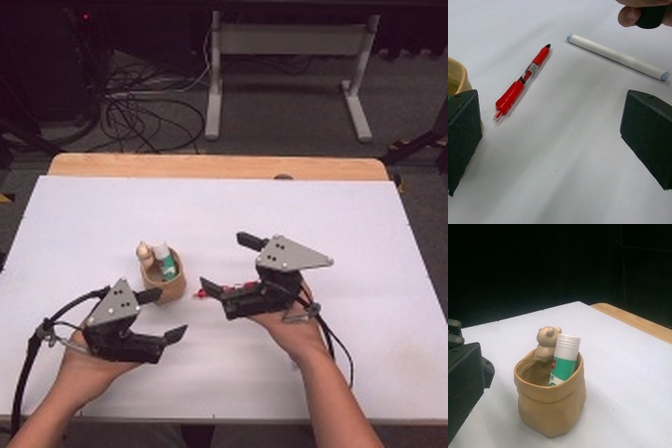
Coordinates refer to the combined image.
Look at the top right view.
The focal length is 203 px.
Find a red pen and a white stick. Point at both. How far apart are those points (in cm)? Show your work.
Red pen: pixel (521, 83), depth ≈ 22.8 cm
White stick: pixel (617, 56), depth ≈ 26.8 cm
Difference across the image ≈ 13.1 cm
Depth difference = 26.8 − 22.8 = 4.0 cm
Total distance = √(difference across the image² + depth difference²) = √(13.1² + 4.0²) = 13.7 cm
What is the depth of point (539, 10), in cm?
37.8
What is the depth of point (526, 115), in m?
0.210
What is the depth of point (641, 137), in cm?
9.3
